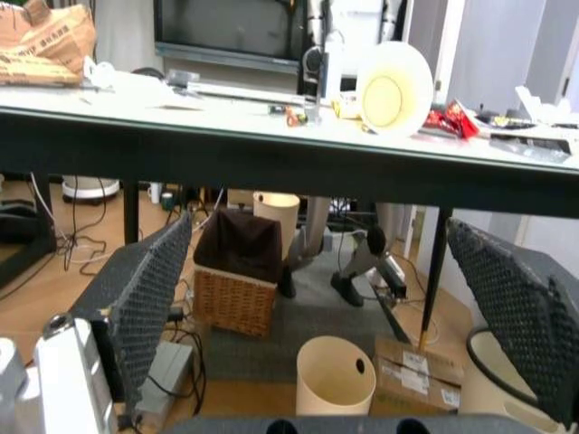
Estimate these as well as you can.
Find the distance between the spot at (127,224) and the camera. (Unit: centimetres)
around 100.7 cm
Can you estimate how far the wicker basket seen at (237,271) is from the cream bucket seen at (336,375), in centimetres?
around 42.4 cm
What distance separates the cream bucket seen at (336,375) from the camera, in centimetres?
around 93.1 cm
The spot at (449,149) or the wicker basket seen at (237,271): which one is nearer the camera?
the spot at (449,149)
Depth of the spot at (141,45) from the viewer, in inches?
around 96.1 in
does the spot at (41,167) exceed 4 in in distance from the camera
yes
